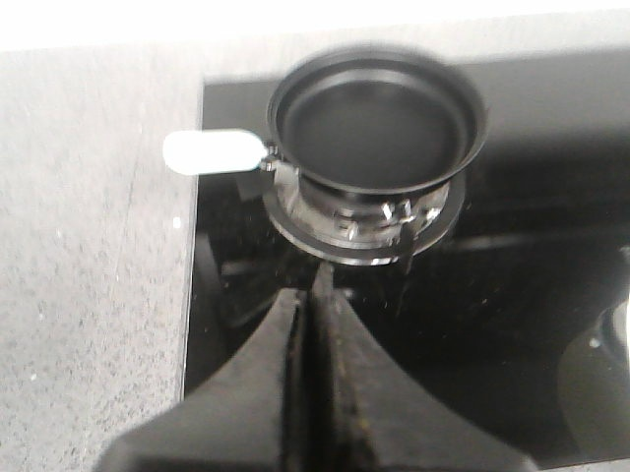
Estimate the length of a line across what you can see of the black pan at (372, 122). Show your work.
Actual size ≈ 16.5 cm
Edge pixels: (269, 121), (485, 121)
Size in pixels = 485 - 269 = 216 px
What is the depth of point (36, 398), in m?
0.328
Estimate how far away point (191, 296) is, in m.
0.375
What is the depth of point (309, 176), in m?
0.333
